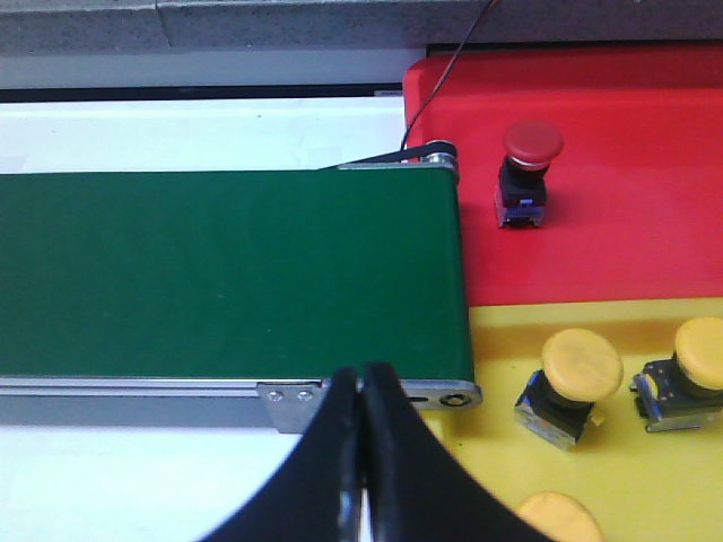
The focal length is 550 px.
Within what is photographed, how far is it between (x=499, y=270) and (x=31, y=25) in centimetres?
42.8

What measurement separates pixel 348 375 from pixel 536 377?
0.229 metres

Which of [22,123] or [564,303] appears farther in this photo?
[22,123]

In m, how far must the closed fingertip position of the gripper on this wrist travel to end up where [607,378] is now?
0.186

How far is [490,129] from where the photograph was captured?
48.0cm

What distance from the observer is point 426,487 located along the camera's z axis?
0.231 feet

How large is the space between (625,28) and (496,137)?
12.7 cm

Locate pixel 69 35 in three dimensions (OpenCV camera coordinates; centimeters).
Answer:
(-24.2, -18.7, 47.1)

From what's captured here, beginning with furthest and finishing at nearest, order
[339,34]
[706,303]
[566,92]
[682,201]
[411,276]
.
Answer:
1. [566,92]
2. [339,34]
3. [682,201]
4. [706,303]
5. [411,276]

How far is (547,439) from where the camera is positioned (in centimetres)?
31.8

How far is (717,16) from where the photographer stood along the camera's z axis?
43.4 centimetres

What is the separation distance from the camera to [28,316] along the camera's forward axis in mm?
312

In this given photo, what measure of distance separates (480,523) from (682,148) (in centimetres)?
47.5

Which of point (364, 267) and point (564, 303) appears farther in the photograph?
point (564, 303)

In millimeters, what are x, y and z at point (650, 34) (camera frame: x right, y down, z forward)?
(234, -179, 449)

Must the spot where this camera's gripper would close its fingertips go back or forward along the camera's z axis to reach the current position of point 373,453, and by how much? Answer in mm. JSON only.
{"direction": "back", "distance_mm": 30}

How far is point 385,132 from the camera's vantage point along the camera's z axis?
0.489m

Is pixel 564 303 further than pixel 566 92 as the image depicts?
No

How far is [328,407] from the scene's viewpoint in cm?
9.3

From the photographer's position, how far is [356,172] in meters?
0.363

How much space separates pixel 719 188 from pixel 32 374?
474 millimetres

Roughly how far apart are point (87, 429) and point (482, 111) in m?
0.394

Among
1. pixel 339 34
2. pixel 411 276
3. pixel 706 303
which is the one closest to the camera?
pixel 411 276

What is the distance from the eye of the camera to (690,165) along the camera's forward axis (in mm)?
439

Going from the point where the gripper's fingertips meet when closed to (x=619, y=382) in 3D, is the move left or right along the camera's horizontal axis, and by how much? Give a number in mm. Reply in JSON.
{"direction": "right", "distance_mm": 120}

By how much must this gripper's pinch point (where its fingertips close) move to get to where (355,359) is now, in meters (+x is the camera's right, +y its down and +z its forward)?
(-0.004, 0.020, 0.170)

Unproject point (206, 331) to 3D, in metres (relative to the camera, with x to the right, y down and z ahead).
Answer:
(-0.082, 0.040, 0.301)
